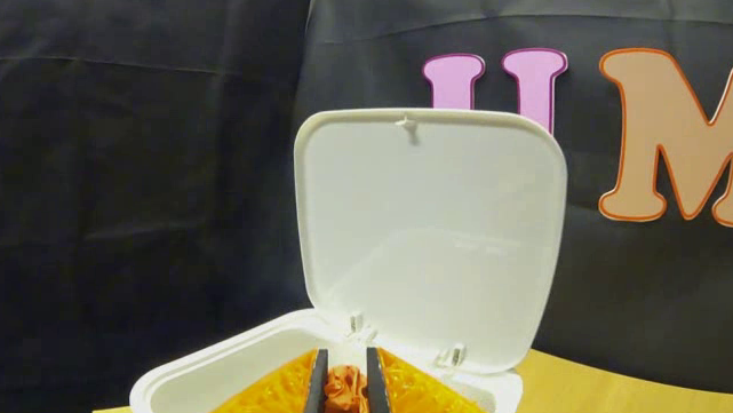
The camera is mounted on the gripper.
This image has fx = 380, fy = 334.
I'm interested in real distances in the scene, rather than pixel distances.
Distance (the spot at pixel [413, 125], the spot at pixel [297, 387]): 6.7 inches
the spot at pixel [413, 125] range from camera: 8.5 inches
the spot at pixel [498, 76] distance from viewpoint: 25.0 inches
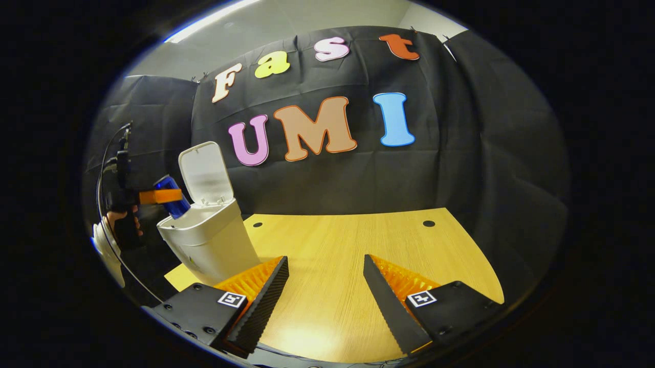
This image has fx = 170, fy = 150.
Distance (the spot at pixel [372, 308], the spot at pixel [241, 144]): 39.7 inches
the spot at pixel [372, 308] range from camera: 11.7 inches
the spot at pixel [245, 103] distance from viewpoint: 28.7 inches
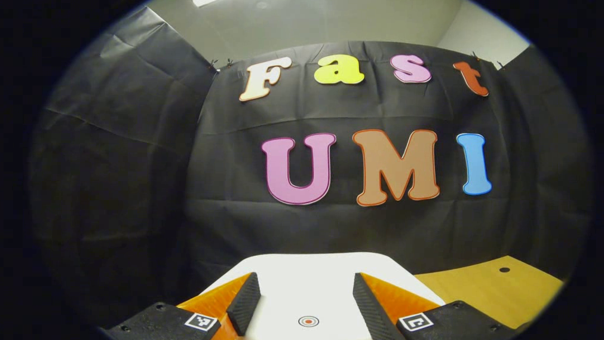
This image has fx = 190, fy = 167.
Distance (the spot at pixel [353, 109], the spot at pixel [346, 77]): 7.8 inches
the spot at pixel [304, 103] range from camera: 29.8 inches
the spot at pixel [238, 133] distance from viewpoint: 32.6 inches
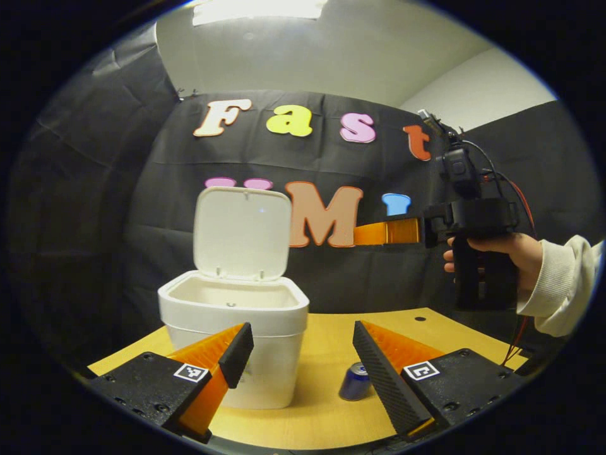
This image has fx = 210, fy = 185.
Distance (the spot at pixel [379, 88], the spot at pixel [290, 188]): 71.0 inches
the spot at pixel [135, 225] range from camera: 28.8 inches
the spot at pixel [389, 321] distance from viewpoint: 26.1 inches
